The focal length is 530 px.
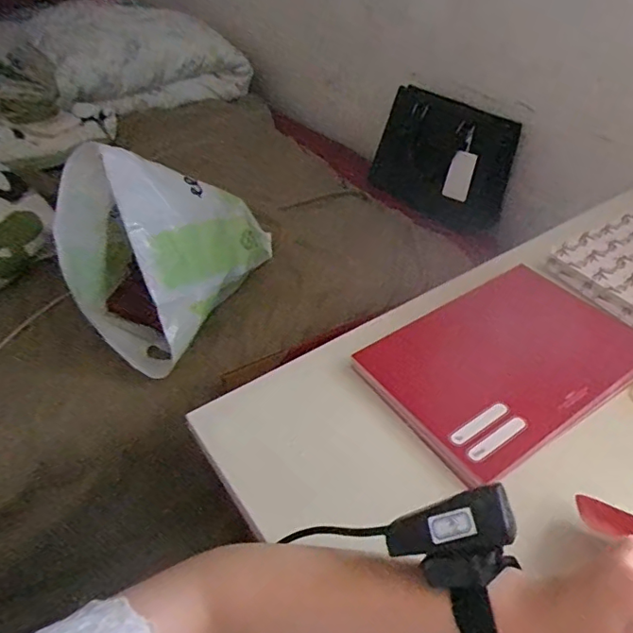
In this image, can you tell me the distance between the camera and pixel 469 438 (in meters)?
0.453

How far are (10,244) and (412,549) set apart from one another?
75.1 centimetres

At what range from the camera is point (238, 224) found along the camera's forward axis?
74.0 cm

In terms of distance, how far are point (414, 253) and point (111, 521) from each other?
574mm

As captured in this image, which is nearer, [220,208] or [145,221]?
[145,221]

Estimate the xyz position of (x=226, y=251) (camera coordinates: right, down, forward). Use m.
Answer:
(-0.129, -0.092, 0.752)

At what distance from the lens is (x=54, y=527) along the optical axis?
0.621m

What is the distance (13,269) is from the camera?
2.643ft

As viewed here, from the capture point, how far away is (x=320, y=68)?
51.80 inches

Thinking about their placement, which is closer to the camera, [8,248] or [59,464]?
[59,464]

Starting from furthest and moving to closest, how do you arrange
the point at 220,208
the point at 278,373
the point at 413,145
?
1. the point at 413,145
2. the point at 220,208
3. the point at 278,373

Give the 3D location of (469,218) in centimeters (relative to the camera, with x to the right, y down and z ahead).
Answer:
(29.4, -18.8, 101.5)

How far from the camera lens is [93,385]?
2.169ft

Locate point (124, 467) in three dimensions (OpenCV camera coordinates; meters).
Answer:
(-0.234, 0.184, 0.643)

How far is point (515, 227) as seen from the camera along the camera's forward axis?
1030 mm

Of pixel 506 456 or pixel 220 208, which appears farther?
pixel 220 208

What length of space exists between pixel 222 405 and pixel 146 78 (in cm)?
115.1

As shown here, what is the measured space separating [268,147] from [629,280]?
81.5cm

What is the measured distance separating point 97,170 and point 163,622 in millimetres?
493

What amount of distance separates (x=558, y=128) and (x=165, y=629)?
950mm

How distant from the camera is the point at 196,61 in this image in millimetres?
1357

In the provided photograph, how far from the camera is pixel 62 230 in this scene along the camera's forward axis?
656 millimetres

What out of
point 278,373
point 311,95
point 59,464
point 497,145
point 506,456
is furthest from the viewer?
point 311,95
